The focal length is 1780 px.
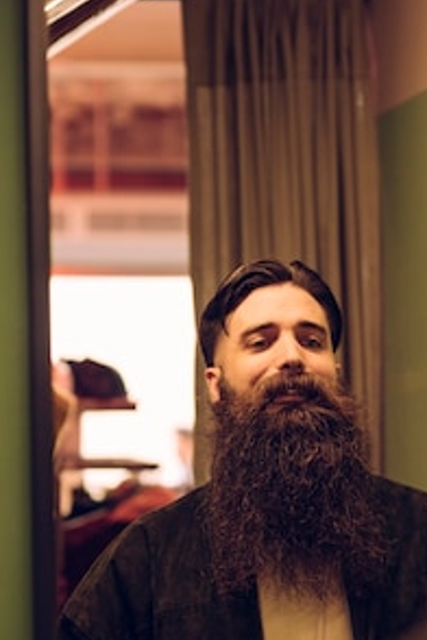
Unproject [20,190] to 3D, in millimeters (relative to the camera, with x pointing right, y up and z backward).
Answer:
(-230, 155, -2132)

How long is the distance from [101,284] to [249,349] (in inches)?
8.1

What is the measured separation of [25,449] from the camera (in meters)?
2.10

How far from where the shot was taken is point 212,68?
2.15 metres

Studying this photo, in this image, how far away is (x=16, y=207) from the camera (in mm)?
2129

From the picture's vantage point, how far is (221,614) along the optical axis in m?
2.09

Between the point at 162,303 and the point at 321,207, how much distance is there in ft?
0.73

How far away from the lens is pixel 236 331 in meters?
2.13

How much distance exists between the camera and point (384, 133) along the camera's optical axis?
216 centimetres

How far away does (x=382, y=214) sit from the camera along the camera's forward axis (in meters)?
2.15

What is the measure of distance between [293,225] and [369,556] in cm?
41

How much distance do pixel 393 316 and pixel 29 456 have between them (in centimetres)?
47

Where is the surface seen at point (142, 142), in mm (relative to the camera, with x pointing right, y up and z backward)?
(-97, 244, -2446)

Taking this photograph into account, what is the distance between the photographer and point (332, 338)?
7.06ft

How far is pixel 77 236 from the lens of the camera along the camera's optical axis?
224 centimetres

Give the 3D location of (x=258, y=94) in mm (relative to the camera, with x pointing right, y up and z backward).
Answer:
(54, 273, -2147)

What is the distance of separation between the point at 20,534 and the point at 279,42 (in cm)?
67

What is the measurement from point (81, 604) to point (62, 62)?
668 millimetres
